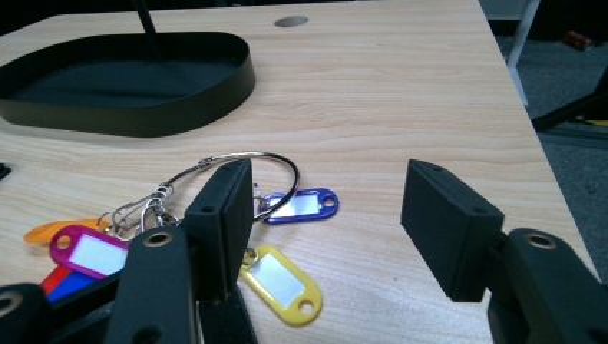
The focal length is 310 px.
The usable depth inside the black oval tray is 28 millimetres.
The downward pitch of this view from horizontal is 43 deg.
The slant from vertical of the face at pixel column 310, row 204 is 82 deg.
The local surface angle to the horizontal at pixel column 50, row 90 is 1 deg.
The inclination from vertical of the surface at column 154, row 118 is 4 deg.
